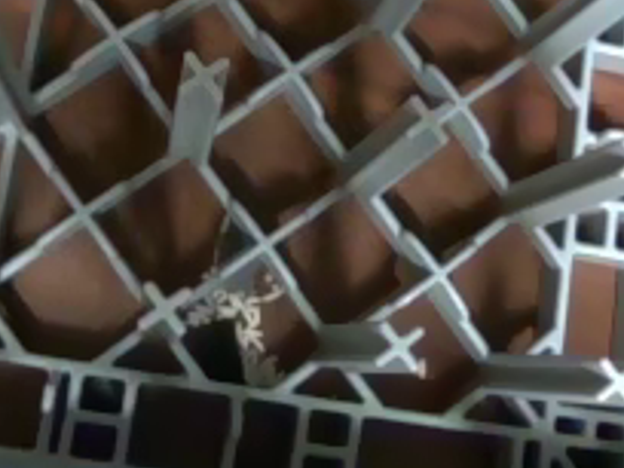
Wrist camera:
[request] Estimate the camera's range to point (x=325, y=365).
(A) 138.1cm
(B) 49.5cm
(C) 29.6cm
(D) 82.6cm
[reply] (C) 29.6cm
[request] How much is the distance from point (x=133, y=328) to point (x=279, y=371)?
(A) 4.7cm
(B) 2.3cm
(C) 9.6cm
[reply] (A) 4.7cm
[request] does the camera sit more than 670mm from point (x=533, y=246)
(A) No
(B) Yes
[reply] (A) No
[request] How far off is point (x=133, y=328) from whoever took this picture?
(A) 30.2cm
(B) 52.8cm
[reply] (A) 30.2cm
